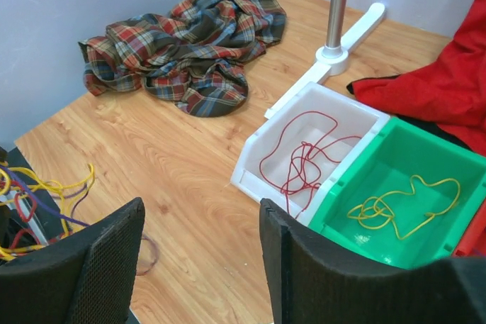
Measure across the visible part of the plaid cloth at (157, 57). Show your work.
Physical size ≈ 32.0 cm
Opposite edges: (84, 57), (255, 57)
Apparent size = 255 - 84 = 171 px
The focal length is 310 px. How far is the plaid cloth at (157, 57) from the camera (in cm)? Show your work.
Distance from the camera = focal length × physical size / apparent size = 310 × 32.0 / 171 = 58.0 cm
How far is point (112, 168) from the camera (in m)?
0.51
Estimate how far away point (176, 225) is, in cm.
42.8
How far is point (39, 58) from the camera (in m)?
0.58
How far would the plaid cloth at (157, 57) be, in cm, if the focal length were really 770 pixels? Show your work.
Distance from the camera = focal length × physical size / apparent size = 770 × 32.0 / 171 = 144.1 cm
